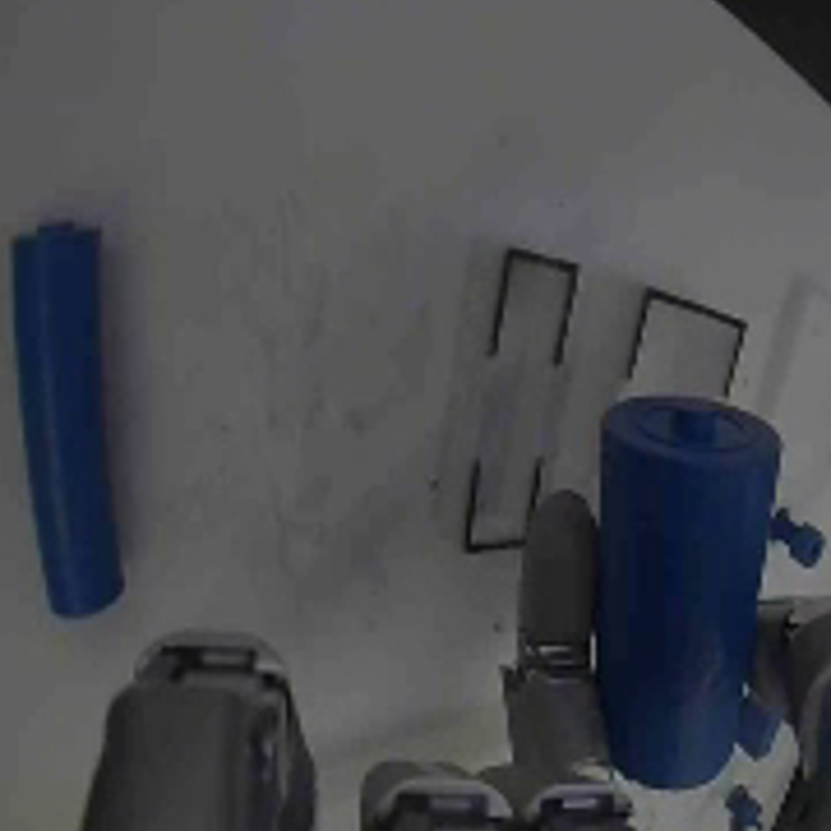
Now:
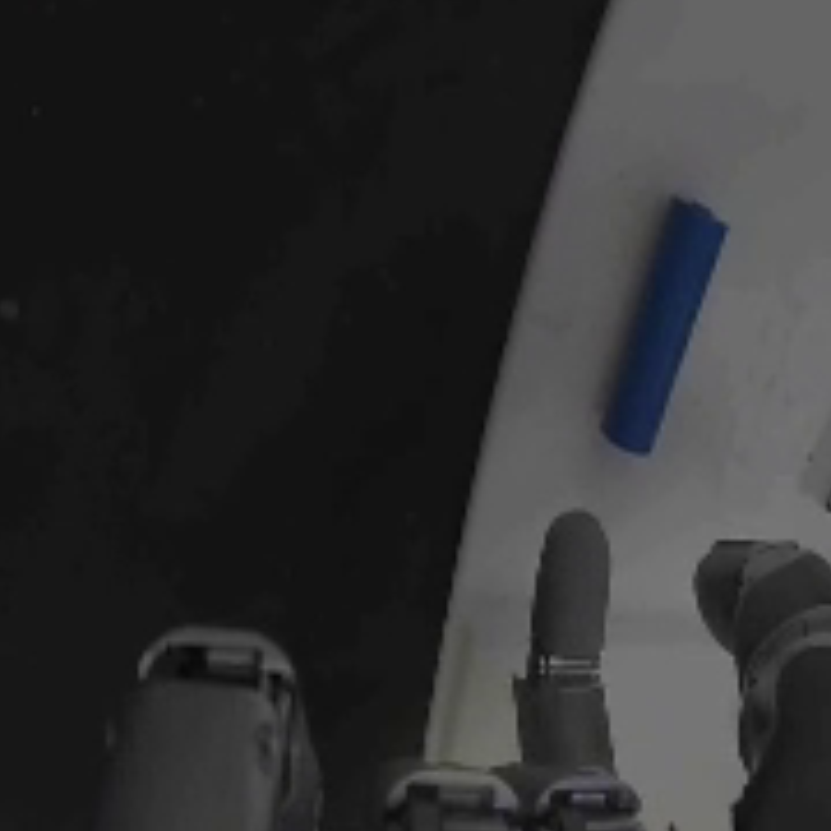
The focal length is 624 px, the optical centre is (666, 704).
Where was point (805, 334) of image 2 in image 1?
[348, 311]
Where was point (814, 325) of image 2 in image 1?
[360, 292]
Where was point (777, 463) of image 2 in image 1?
[377, 508]
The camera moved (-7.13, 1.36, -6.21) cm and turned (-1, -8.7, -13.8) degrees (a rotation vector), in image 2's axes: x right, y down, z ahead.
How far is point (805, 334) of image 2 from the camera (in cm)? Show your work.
Same point in image 1: (348, 311)
Lens distortion: too large to triangulate
Estimated depth ~ 17.2 cm
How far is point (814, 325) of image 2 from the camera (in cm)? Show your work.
Same point in image 1: (360, 292)
Lens distortion: too large to triangulate
Estimated depth ~ 17.2 cm
